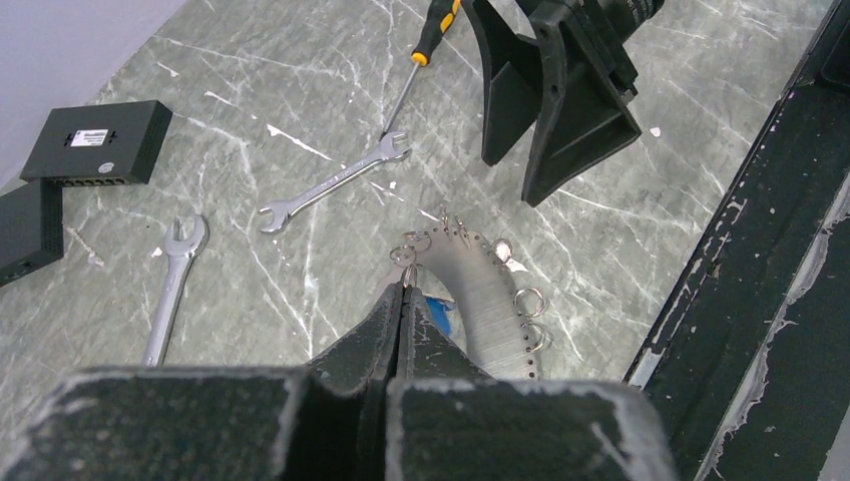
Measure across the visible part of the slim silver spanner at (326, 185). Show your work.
Real span ~ 14.1 cm
Edges: (271, 218), (394, 146)
Span in the image = sqrt((394 - 271)**2 + (218 - 146)**2) = 143 px
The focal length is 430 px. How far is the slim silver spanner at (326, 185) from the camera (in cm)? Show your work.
Distance from the camera = focal length * real span / span in the image = 430 * 14.1 / 143 = 42.4 cm
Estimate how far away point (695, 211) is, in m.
0.352
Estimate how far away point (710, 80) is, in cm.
39.2
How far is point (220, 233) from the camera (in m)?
0.442
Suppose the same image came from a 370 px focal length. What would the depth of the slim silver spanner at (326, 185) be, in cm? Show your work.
Distance from the camera = focal length * real span / span in the image = 370 * 14.1 / 143 = 36.5 cm
